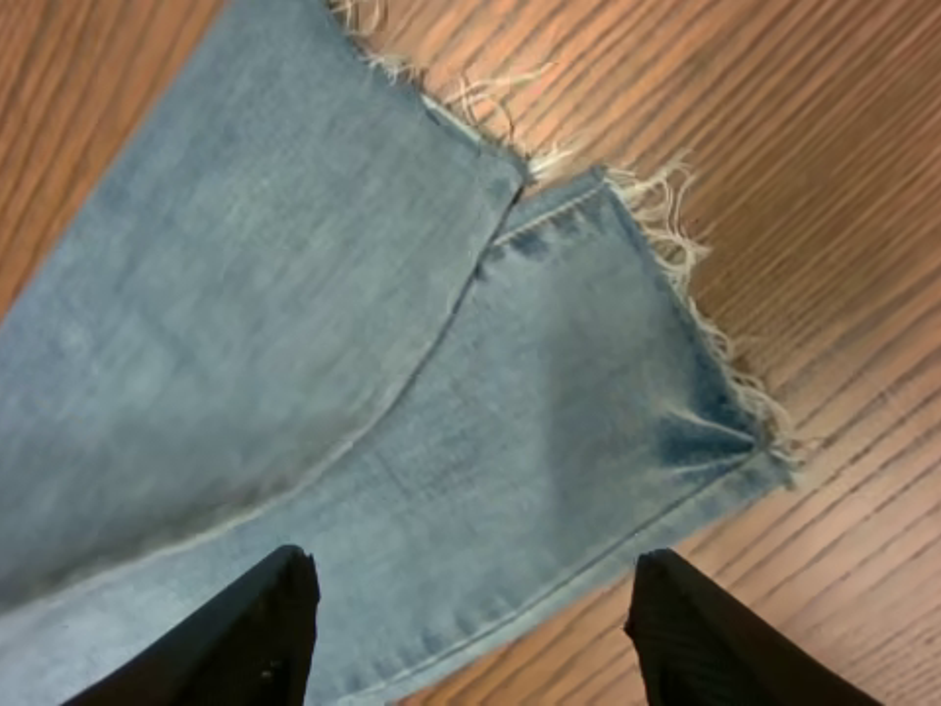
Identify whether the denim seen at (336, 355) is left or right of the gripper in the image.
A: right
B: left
B
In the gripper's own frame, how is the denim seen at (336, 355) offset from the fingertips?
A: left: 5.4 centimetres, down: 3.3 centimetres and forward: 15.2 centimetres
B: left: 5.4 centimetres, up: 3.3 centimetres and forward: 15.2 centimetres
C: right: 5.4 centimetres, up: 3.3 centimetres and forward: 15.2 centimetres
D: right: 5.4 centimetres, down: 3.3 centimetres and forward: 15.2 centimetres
A
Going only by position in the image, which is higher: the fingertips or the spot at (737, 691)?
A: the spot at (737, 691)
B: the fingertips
B
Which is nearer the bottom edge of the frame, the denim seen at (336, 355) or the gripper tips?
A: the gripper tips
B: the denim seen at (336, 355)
A
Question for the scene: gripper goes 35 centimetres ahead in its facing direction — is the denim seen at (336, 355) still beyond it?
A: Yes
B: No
B
